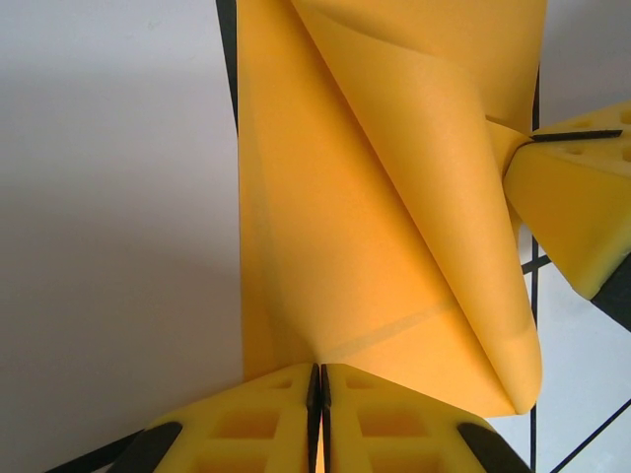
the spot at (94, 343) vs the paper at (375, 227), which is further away That's the paper at (375, 227).
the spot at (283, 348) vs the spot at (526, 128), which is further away That's the spot at (526, 128).
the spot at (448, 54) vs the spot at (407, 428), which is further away That's the spot at (448, 54).
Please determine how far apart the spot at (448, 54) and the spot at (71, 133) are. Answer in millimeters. I get 91 millimetres.
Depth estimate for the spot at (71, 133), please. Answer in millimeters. 63 millimetres or so.
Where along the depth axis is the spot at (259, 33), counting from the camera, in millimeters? Estimated at 77 millimetres.
